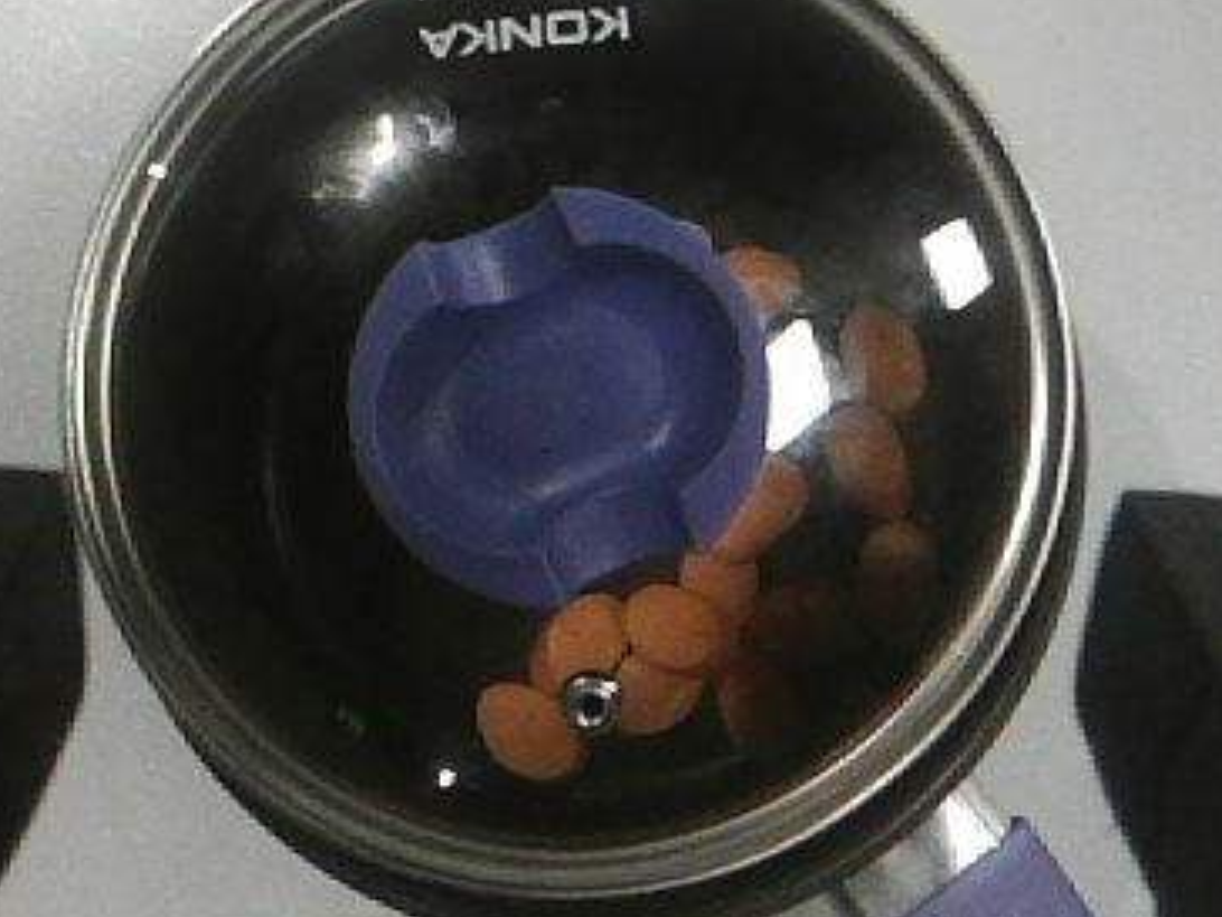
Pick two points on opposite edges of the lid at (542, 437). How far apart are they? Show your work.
True size ≈ 16.7 cm
Edges: (146, 661), (1012, 174)
Apparent size = √((1012 - 146)² + (661 - 174)²) = 994 px
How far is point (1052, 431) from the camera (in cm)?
27.2
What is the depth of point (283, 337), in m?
0.301
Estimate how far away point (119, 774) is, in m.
0.366
